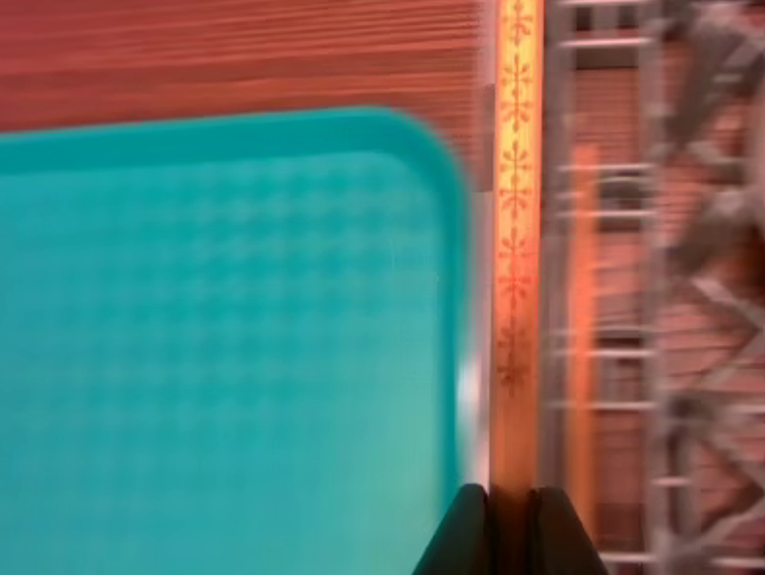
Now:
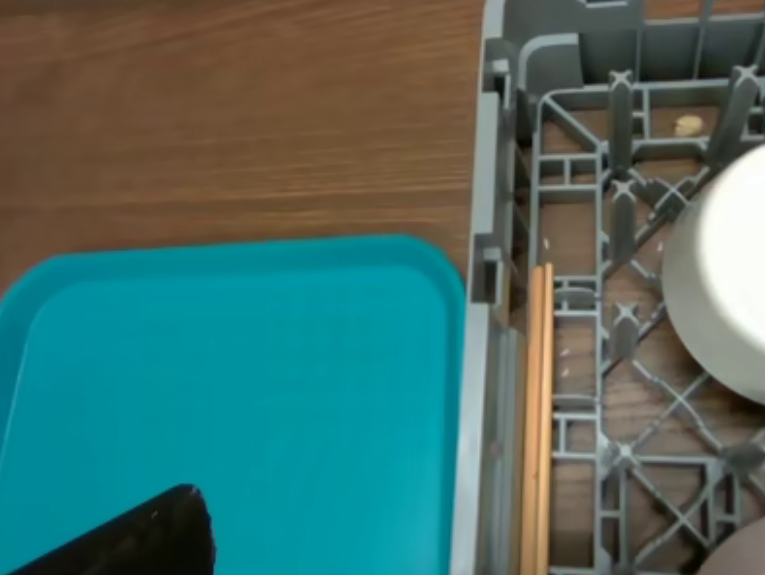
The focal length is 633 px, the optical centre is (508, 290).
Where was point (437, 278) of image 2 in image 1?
[426, 167]
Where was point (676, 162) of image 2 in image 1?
[747, 7]
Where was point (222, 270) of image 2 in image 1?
[139, 161]
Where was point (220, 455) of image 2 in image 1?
[148, 403]
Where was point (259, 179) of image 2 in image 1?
[184, 39]
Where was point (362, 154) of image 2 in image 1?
[321, 3]
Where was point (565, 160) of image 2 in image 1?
[602, 2]
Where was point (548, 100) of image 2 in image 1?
out of view
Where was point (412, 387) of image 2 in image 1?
[397, 313]
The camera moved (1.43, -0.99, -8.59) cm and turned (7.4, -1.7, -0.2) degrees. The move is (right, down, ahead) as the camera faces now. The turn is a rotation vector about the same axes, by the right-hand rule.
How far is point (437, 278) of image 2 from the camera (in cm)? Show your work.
Same point in image 1: (426, 167)
Lens distortion: small
Corrected for the turn = (426, 167) rotated by (-7.4, 1.7, 0.2) degrees = (447, 250)
Parallax in y = 250 - 278 = -28 px
Pixels from centre = 250 - 290 = -40 px
Depth = (focal length * move down - pixels from centre * move ahead) / parallax = (633 * (-0.99) - (-40) * (-8.59)) / (-28) = (-626.67 - 343.6) / (-28) = -970.27 / (-28) = 34.7 cm
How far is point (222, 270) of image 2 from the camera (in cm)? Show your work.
Same point in image 1: (139, 161)
Lens distortion: small
Corrected for the turn = (139, 161) rotated by (-7.4, 1.7, 0.2) degrees = (170, 245)
Parallax in x = 170 - 222 = -52 px
Pixels from centre = 170 - 508 = -338 px
Depth = (focal length * move right - pixels from centre * move ahead) / parallax = (633 * 1.43 - (-338) * (-8.59)) / (-52) = (905.19 - 2903.42) / (-52) = -1998.23 / (-52) = 38.4 cm
